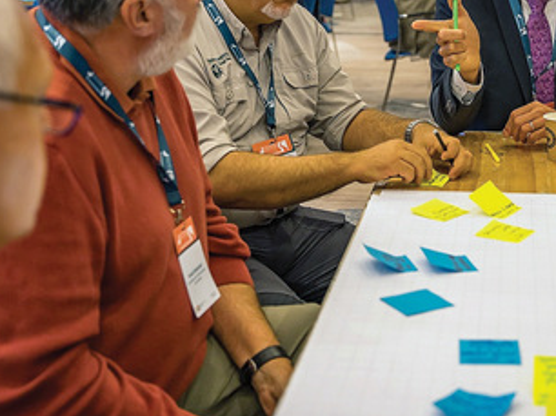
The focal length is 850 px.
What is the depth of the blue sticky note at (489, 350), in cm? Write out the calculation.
Opposite edges: (458, 352), (520, 352)
Real size ≈ 9.1 cm
Size in pixels = 520 - 458 = 62 px
Depth = focal length · real size / size in pixels = 850 · 9.1 / 62 = 124.8 cm
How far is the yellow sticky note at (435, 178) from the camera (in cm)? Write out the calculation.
Opposite edges: (420, 184), (449, 177)
Real size ≈ 7.0 cm
Size in pixels = √((449 - 420)² + (184 - 177)²) = 30 px
Depth = focal length · real size / size in pixels = 850 · 7.0 / 30 = 198.3 cm
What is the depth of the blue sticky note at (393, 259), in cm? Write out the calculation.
Opposite edges: (368, 254), (416, 267)
Real size ≈ 8.9 cm
Size in pixels = √((416 - 368)² + (267 - 254)²) = 50 px
Depth = focal length · real size / size in pixels = 850 · 8.9 / 50 = 151.3 cm
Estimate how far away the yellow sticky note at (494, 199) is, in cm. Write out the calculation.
Opposite edges: (477, 188), (508, 216)
Real size ≈ 9.0 cm
Size in pixels = √((508 - 477)² + (216 - 188)²) = 42 px
Depth = focal length · real size / size in pixels = 850 · 9.0 / 42 = 182.1 cm
